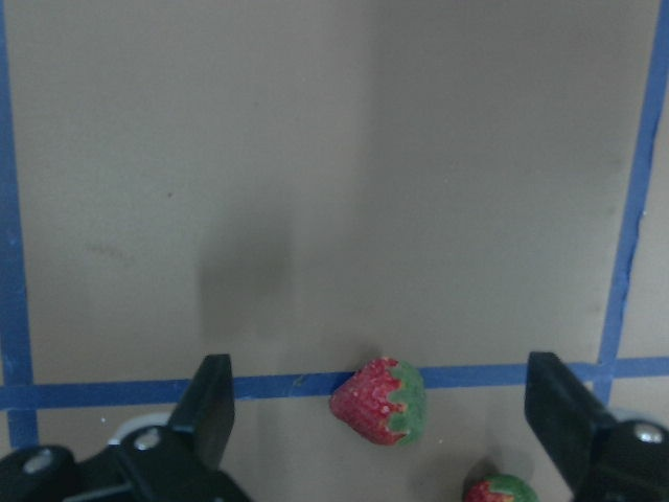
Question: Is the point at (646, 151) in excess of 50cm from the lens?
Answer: no

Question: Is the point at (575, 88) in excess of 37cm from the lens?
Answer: no

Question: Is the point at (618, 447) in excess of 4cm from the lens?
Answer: yes

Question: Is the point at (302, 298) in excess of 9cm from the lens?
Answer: yes

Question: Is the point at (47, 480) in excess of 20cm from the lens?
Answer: no

